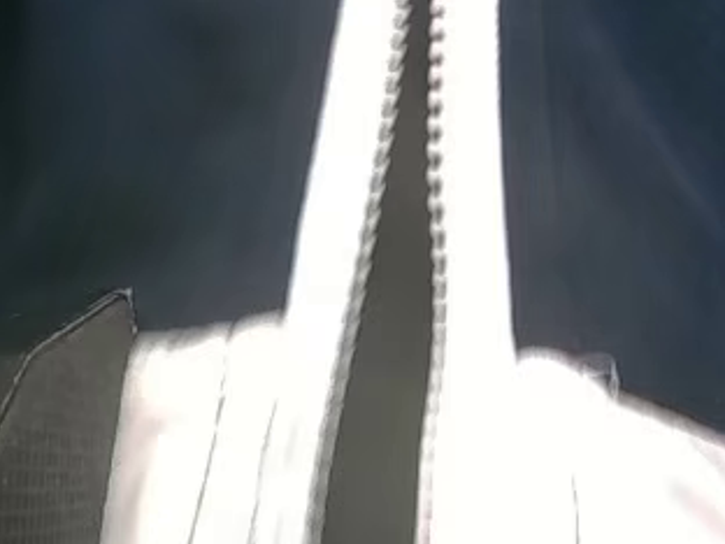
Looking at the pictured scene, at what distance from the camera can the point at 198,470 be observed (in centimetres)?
9.6

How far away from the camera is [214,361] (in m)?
0.10

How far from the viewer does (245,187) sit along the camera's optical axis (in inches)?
4.40

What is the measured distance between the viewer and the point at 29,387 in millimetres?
73

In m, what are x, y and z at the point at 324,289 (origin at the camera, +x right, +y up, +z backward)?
(-0.004, -0.002, -0.104)

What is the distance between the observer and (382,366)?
0.330 ft

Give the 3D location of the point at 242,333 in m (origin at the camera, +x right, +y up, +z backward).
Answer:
(-0.014, -0.007, -0.104)

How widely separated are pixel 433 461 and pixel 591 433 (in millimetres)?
18

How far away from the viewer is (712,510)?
0.314 ft

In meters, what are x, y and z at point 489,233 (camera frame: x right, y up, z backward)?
(0.015, 0.005, -0.108)

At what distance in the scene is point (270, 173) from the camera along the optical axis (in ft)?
0.37

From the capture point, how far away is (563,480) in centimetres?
9.8

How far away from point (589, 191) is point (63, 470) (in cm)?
7.0

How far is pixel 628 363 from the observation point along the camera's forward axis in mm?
107

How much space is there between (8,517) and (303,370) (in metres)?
0.04

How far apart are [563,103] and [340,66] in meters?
0.03
